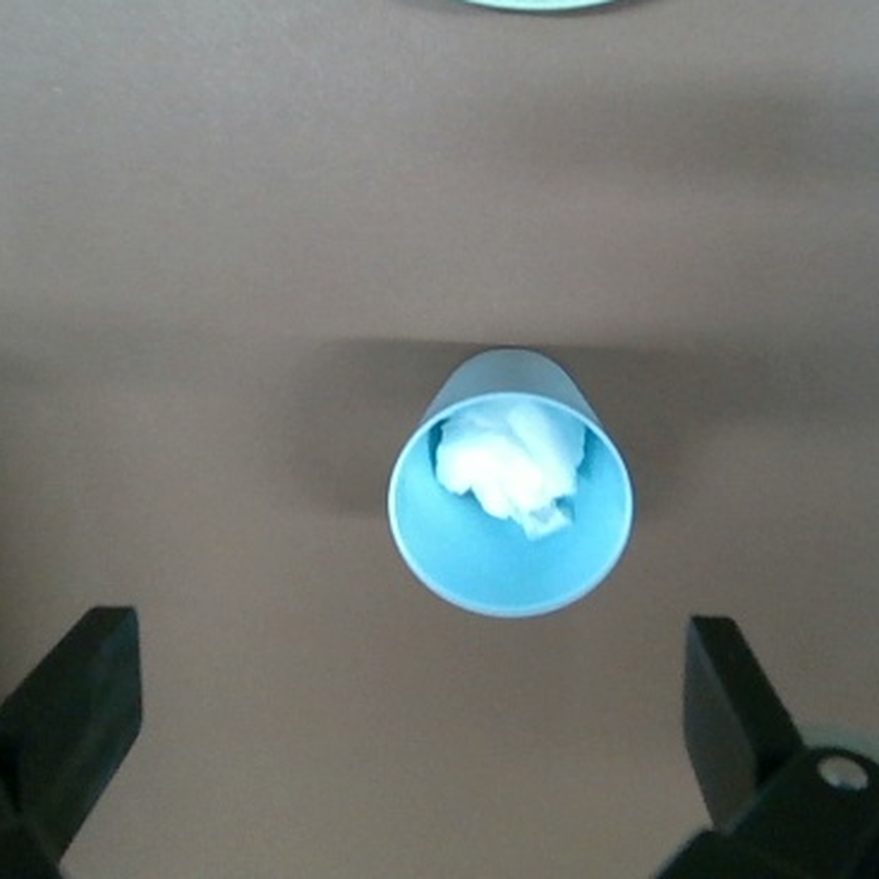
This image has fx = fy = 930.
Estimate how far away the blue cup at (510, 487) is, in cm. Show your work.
Actual size ~ 8.4 cm
Opposite edges: (405, 561), (600, 426)
Apparent size = sqrt((600 - 405)**2 + (561 - 426)**2) = 237 px
Depth = focal length * actual size / apparent size = 930 * 8.4 / 237 = 33.0 cm
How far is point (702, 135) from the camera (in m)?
0.341
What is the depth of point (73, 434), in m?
0.379
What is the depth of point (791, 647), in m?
0.394
